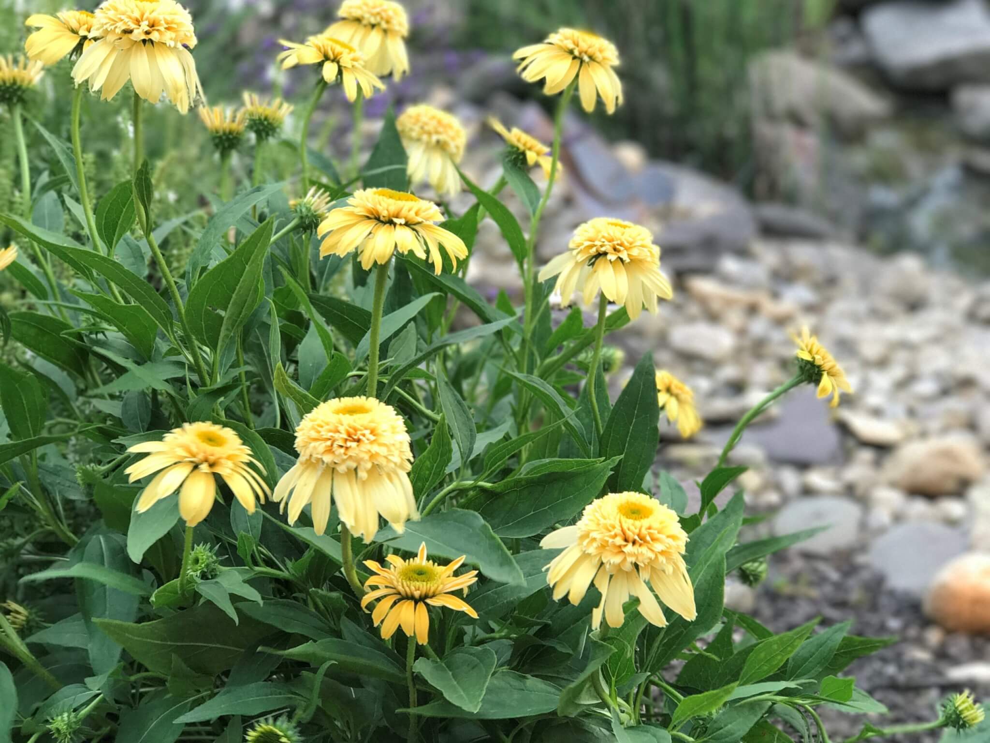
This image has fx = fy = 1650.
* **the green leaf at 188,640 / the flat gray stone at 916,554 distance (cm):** 123.2
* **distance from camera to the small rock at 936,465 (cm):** 209.1
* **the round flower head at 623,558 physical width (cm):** 7.4
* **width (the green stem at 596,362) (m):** 0.004
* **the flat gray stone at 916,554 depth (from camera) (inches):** 75.3
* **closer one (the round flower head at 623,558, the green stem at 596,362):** round flower head
